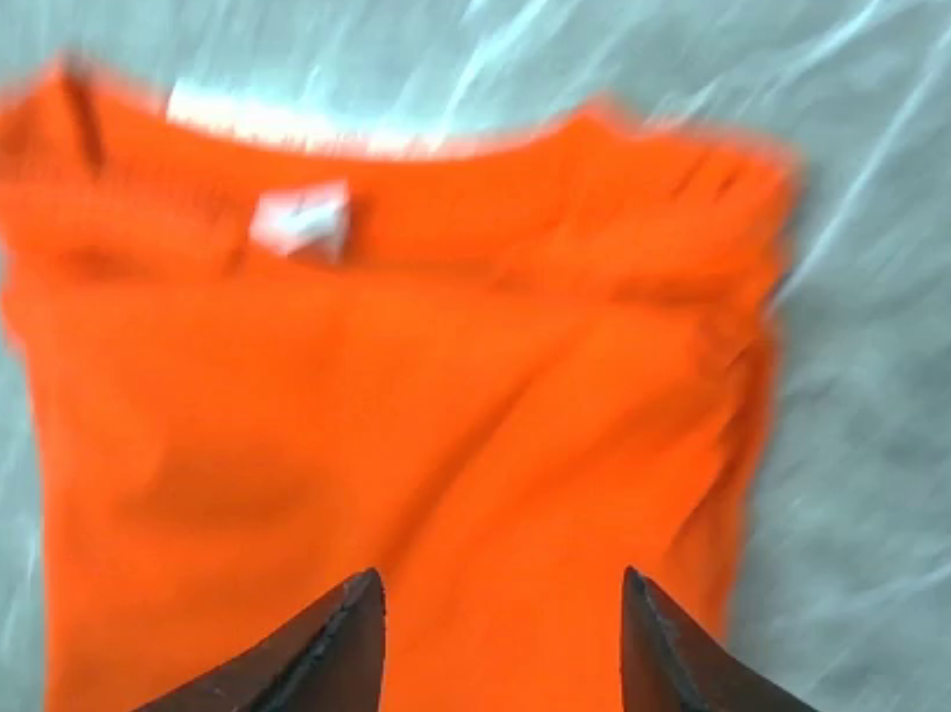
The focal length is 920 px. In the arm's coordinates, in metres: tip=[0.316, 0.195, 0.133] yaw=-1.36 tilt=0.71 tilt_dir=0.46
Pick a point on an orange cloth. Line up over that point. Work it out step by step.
Orange cloth: at (498, 407)
Spot straight below the gripper: (593, 484)
Error right in the picture ≈ -0.025 m
Error up in the picture ≈ 0.020 m
Picture right, in the arm's axes = (cos(yaw), sin(yaw)) = (cos(-1.36), sin(-1.36)) = (0.209, -0.978)
Picture up, in the arm's axes = (-sin(yaw), cos(yaw)) = (0.978, 0.209)
Move = error right × picture right + error up × picture up = -0.025 × (0.209, -0.978) + 0.020 × (0.978, 0.209) = (0.014, 0.029) m
Target = tip + move = (0.316, 0.195) + (0.014, 0.029) = (0.330, 0.224) m
Length of the move = √(0.014² + 0.029²) = 0.032 m
Lined up to begin with (within 0.02 m)? 0.032 ≥ 0.02, so no
